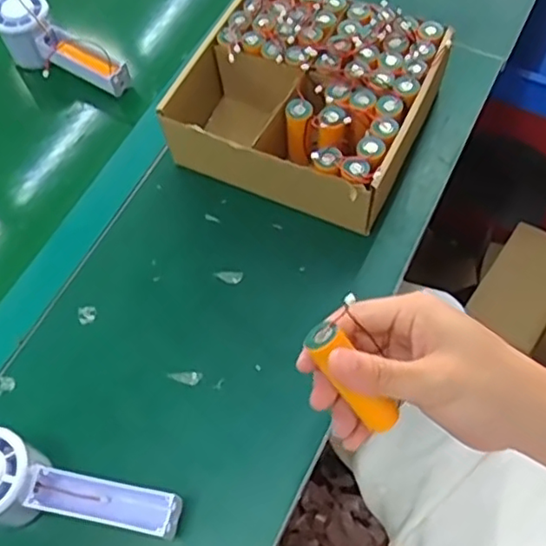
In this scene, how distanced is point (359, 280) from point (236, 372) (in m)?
0.126

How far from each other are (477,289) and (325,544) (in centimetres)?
55.0

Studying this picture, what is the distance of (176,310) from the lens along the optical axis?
1.674 ft

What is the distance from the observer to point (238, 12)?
56.1cm

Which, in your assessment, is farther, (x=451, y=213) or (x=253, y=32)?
(x=451, y=213)

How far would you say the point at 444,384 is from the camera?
1.027ft

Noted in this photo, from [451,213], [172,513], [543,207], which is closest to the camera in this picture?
[172,513]

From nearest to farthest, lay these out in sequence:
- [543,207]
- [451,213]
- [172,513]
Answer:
[172,513] < [543,207] < [451,213]

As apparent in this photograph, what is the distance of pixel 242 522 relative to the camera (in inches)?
17.22

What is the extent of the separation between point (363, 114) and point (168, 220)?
192 millimetres

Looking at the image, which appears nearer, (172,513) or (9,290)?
(172,513)

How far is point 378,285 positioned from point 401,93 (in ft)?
0.514

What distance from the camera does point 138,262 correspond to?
53.4cm

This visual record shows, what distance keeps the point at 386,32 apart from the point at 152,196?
251 mm

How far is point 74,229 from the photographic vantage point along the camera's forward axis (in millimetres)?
566

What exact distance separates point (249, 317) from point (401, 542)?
26.7 cm

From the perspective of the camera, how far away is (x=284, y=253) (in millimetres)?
526

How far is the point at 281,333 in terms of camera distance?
19.52 inches

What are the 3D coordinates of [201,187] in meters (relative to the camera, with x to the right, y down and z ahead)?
(-0.065, -0.078, 0.569)

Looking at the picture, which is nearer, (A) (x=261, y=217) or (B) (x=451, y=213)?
(A) (x=261, y=217)

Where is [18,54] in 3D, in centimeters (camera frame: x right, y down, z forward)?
(-26.9, -23.1, 65.3)

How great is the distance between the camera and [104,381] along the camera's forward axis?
491 mm

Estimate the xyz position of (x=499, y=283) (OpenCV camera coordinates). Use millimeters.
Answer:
(426, 19, 1178)
